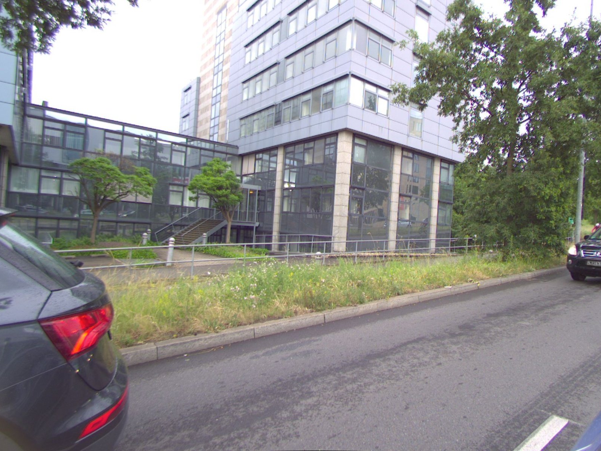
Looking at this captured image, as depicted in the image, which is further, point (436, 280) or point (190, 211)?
point (190, 211)

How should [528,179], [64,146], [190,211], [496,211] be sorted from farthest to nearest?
[190,211], [64,146], [496,211], [528,179]

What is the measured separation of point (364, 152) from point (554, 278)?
1649 centimetres

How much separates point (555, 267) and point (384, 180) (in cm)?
1571

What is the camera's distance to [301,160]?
32.1 metres

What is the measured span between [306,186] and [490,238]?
16503mm

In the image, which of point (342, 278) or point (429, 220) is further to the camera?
point (429, 220)

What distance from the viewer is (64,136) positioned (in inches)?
1096

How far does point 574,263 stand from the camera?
944 centimetres

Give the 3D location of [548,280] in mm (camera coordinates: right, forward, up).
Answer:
(6690, 9744, -1420)

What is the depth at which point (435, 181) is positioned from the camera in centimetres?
2966

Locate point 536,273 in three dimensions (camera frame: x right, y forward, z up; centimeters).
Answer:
(685, 1055, -135)

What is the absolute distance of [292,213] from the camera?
28.6m

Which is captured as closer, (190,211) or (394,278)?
(394,278)

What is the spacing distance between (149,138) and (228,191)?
10.3m

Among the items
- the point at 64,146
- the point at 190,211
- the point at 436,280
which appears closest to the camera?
the point at 436,280

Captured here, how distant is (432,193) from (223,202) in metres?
16.5

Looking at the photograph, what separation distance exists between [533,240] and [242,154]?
2778 centimetres

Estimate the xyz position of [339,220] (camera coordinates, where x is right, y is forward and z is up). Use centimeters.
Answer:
(251, 2392, 31)

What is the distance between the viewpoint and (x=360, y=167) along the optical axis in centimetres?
2491

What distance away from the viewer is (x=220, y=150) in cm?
3452

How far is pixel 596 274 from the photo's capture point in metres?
9.30

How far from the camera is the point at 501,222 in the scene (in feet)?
39.6
